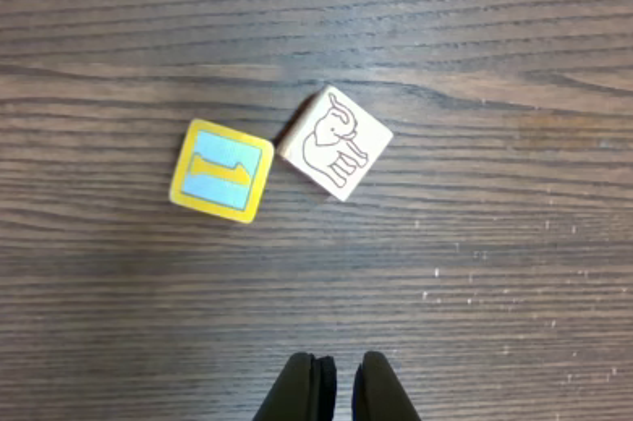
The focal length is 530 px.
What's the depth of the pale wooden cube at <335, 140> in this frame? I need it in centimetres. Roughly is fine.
Around 18 centimetres.

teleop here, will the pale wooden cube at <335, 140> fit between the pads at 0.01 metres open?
nope

